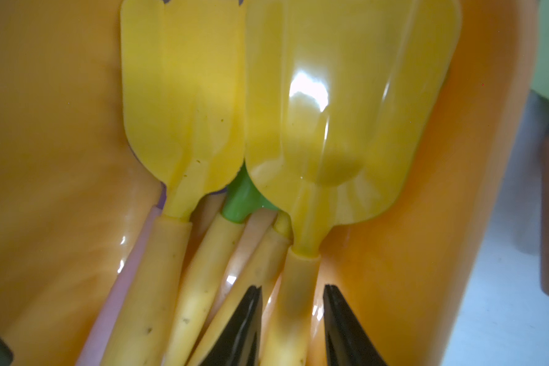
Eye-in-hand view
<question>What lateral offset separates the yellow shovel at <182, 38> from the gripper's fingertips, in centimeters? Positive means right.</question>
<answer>-4.8</answer>
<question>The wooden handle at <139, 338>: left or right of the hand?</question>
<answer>left</answer>
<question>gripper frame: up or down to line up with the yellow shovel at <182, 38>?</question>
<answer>up</answer>
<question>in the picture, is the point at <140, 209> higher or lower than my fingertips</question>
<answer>higher</answer>
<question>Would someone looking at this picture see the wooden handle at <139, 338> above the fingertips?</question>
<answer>no</answer>
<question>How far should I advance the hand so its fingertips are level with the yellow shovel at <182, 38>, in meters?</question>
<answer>0.047</answer>
